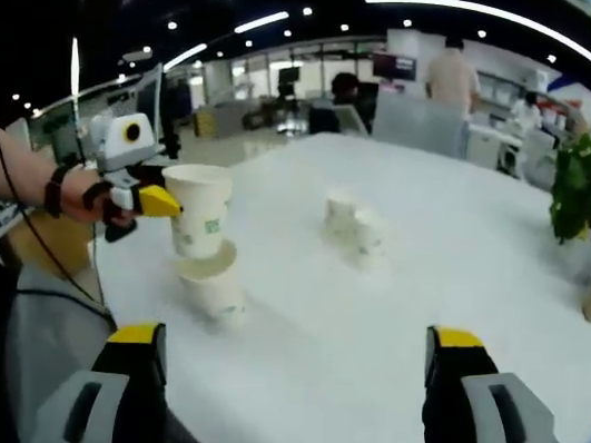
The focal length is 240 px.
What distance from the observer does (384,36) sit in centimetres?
369.8

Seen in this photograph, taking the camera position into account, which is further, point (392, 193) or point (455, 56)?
point (455, 56)

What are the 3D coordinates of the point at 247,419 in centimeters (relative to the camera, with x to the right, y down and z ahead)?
(-4.8, 20.0, 17.3)

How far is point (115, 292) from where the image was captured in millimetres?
318

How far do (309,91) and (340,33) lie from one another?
1.673 meters

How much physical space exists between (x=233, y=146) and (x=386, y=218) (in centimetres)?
427.1

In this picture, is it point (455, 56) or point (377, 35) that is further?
point (377, 35)

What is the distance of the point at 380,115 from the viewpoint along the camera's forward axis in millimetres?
1043

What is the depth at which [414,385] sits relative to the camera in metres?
0.189

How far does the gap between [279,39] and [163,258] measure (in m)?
6.131

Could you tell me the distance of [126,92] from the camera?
4.038m

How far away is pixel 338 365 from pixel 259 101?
5602 mm

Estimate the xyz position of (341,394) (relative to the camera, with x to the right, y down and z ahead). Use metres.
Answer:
(0.048, 0.180, 0.195)

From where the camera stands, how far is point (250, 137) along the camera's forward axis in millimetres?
4762

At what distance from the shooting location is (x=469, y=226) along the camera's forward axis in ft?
1.423

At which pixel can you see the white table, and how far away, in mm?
(371, 332), 260 mm

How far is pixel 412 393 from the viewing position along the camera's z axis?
18.1 centimetres

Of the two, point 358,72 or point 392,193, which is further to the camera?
point 358,72
